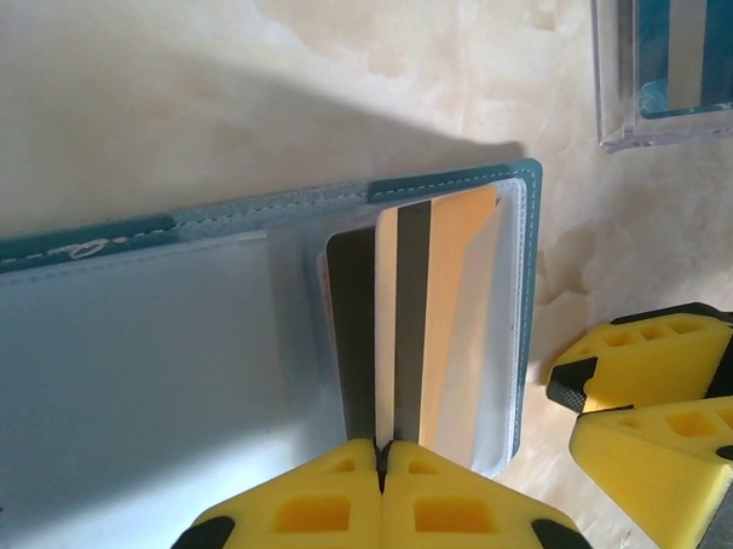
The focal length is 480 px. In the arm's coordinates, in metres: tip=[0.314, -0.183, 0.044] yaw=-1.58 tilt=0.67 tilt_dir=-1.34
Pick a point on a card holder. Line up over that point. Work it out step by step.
Card holder: at (171, 374)
Spot straight below the gripper: (308, 404)
Gap right in the picture ~ -0.030 m
Gap up in the picture ~ 0.017 m
Picture right, in the arm's axes = (cos(yaw), sin(yaw)) = (cos(-1.58), sin(-1.58)) = (-0.009, -1.000)
Picture up, in the arm's axes = (-sin(yaw), cos(yaw)) = (1.000, -0.009)
Move = gap right * picture right + gap up * picture up = -0.030 * (-0.009, -1.000) + 0.017 * (1.000, -0.009) = (0.017, 0.030) m
Goal = tip + move = (0.314, -0.183) + (0.017, 0.030) = (0.331, -0.153) m
Distance to move = sqrt(0.017**2 + 0.030**2) = 0.034 m
Lined up already (within 0.02 m)? 0.034 >= 0.02, so no
